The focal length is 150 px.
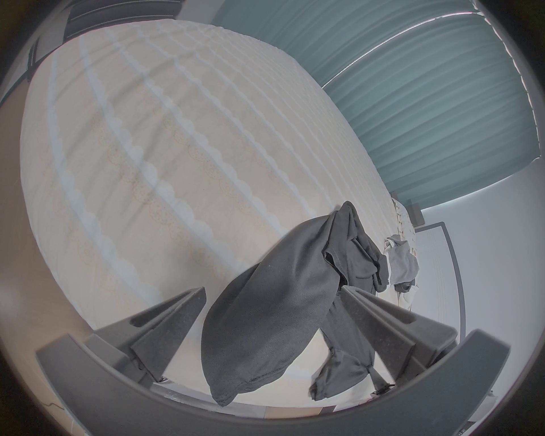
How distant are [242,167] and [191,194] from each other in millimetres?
80

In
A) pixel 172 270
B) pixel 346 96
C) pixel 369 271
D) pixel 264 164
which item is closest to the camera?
pixel 172 270

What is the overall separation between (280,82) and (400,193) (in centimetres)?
174.8

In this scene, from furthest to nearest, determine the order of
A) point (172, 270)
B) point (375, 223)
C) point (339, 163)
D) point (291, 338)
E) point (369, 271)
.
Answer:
point (375, 223) > point (339, 163) > point (369, 271) > point (291, 338) > point (172, 270)

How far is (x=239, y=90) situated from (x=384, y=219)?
824mm

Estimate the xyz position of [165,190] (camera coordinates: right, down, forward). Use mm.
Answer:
(-105, -26, 125)

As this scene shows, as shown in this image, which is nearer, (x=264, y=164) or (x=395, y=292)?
(x=264, y=164)

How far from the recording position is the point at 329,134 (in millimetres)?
471

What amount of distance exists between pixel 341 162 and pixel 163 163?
49.0cm

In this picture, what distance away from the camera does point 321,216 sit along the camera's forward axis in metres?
0.265

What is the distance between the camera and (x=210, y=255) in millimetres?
137

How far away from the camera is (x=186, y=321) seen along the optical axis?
0.067 meters

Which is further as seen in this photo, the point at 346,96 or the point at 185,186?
the point at 346,96

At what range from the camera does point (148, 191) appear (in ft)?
0.375

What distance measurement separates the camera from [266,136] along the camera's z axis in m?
0.243

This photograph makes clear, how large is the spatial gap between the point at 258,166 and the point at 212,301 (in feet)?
0.597

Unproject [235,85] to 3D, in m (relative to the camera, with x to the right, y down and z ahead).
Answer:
(-0.075, -0.271, 0.235)

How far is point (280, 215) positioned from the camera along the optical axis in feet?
0.690

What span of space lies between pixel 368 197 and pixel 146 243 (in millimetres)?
679

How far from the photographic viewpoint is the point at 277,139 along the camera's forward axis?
0.259 m

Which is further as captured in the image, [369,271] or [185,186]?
[369,271]

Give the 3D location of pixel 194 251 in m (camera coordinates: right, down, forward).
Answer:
(-0.074, 0.033, 0.129)

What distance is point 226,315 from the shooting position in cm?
11.9
